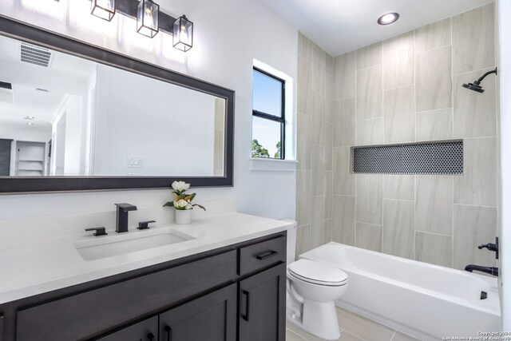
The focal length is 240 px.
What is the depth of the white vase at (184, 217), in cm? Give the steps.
Edges: (175, 216), (191, 216)
True size ≈ 9.6 cm
Apparent size = 191 - 175 = 16 px
Depth = focal length × true size / apparent size = 240 × 9.6 / 16 = 144.0 cm
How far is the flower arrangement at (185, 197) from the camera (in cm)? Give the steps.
Edges: (163, 206), (204, 206)
True size ≈ 24.7 cm
Apparent size = 204 - 163 = 41 px
Depth = focal length × true size / apparent size = 240 × 24.7 / 41 = 144.6 cm
